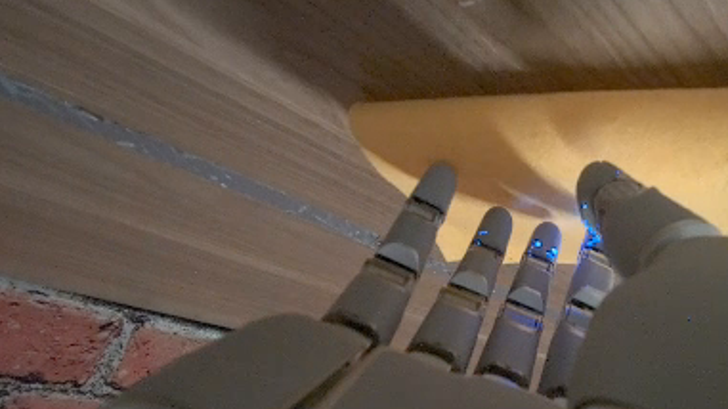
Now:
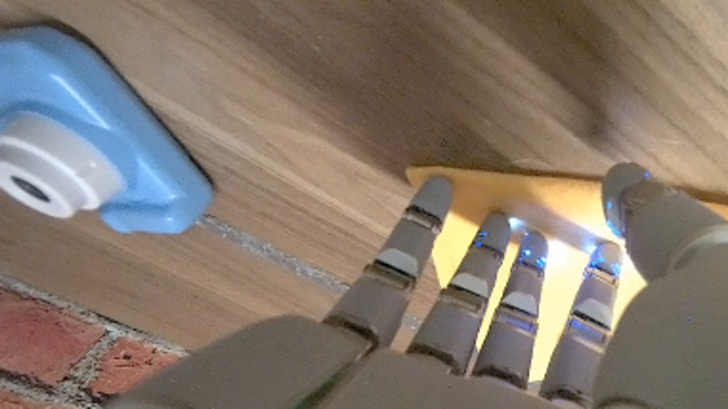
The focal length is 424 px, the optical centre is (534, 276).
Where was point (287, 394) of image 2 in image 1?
on the gripper
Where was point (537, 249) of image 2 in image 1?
moved
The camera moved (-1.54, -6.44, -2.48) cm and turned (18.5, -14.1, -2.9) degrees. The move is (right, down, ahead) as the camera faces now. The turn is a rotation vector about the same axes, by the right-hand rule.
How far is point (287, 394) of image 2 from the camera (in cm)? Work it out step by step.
Match in image 1: it moves with the camera, so can't triangulate
Estimated depth: about 6.1 cm
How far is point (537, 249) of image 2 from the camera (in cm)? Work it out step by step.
Match in image 1: it moved, so can't triangulate
Estimated depth: about 15.3 cm
